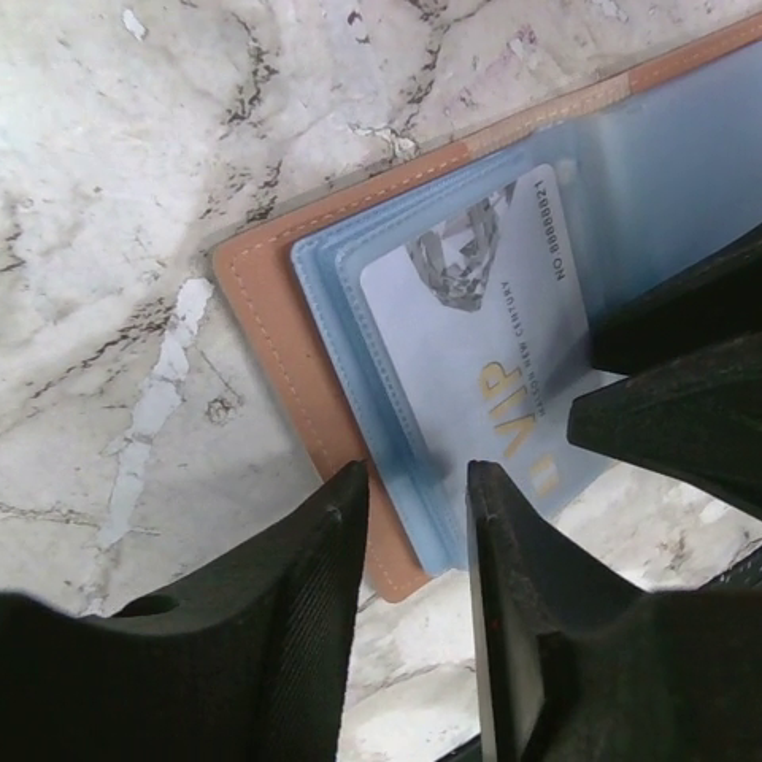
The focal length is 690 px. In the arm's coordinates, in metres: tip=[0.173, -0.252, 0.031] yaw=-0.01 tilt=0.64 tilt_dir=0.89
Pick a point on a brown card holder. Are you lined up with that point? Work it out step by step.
Brown card holder: pixel (254, 270)
Going straight down, the gripper lands at: (394, 449)
Gap right in the image ≈ -0.026 m
Gap up in the image ≈ 0.043 m
Image right, in the arm's axes = (cos(yaw), sin(yaw)) = (cos(-0.01), sin(-0.01)) = (1.000, -0.010)
Image up, in the arm's axes = (-sin(yaw), cos(yaw)) = (0.010, 1.000)
Move = gap right × image right + gap up × image up = -0.026 × (1.000, -0.010) + 0.043 × (0.010, 1.000) = (-0.026, 0.043) m
Target = tip + move = (0.173, -0.252) + (-0.026, 0.043) = (0.147, -0.209) m
Length of the move = √((-0.026)² + 0.043²) = 0.050 m
Lined up (within 0.02 m)? 0.050 ≥ 0.02, so no
